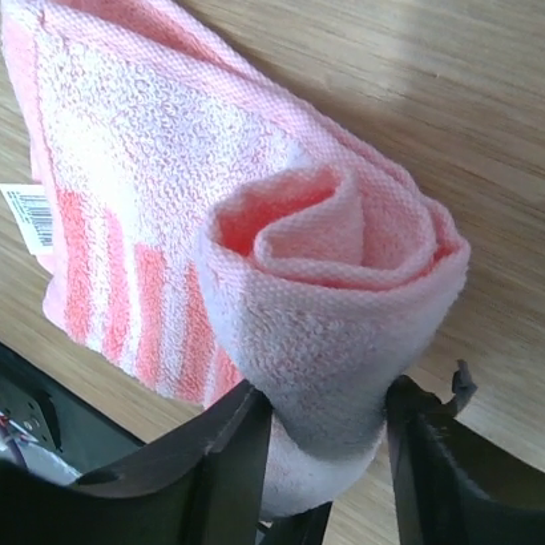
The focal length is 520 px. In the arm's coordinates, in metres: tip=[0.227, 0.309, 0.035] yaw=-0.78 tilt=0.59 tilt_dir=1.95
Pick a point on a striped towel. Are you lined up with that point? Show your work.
Striped towel: at (335, 266)
Spot straight below the gripper: (327, 381)
Gap right in the image ≈ 0.011 m
Gap up in the image ≈ 0.050 m
Image right, in the arm's axes = (cos(yaw), sin(yaw)) = (cos(-0.78), sin(-0.78)) = (0.711, -0.703)
Image up, in the arm's axes = (-sin(yaw), cos(yaw)) = (0.703, 0.711)
Move = gap right · image right + gap up · image up = 0.011 · (0.711, -0.703) + 0.050 · (0.703, 0.711) = (0.043, 0.028) m
New position = tip + move = (0.227, 0.309) + (0.043, 0.028) = (0.270, 0.337) m
Length of the move = √(0.043² + 0.028²) = 0.051 m
Lined up (within 0.02 m)? 0.051 ≥ 0.02, so no
